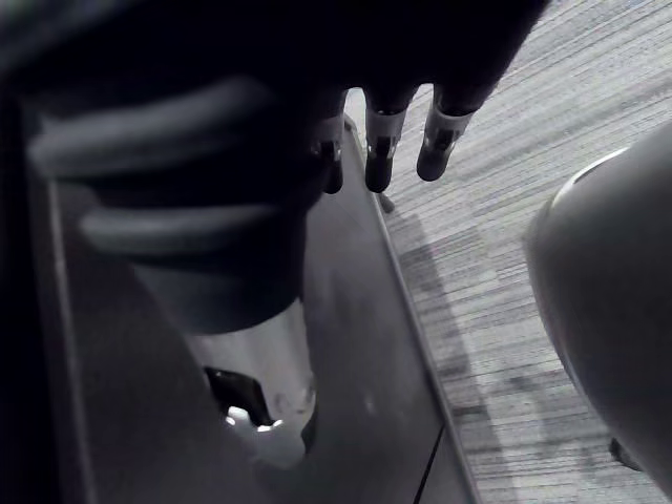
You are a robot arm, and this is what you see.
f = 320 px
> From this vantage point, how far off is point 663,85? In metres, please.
0.463 m
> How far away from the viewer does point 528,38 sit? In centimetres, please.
54.6 cm
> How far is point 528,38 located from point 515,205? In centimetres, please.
29.2 cm
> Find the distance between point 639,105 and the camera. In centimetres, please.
47.5 cm
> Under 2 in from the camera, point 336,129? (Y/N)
N
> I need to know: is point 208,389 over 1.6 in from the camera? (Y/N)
Y
